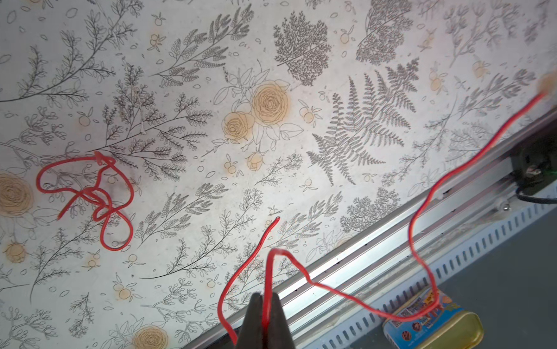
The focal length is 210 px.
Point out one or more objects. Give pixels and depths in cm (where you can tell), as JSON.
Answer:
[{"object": "thin red cable", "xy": [411, 226]}, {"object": "rectangular tin", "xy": [438, 328], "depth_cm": 26.0}]

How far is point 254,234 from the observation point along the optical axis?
24.2cm

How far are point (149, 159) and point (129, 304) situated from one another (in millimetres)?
156

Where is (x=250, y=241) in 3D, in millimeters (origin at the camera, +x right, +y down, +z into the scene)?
(-33, 73, 243)

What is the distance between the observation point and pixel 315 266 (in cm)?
26.8

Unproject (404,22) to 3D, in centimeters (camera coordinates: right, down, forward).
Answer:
(13.2, -14.9, 23.8)

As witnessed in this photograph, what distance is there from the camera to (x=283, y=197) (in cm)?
24.2

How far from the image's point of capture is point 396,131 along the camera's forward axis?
0.847ft

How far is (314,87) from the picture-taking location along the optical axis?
229 millimetres

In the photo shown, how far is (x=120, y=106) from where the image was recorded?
19.2 centimetres

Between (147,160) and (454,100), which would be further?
(454,100)

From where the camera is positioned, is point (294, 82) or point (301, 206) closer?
point (294, 82)

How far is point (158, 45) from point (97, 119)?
86 millimetres

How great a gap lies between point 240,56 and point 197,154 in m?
0.099

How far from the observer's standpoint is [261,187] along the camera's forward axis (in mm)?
234

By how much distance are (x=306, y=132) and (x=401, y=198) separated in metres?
0.149

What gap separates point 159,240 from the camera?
22.0cm

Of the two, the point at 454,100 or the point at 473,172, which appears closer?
the point at 454,100
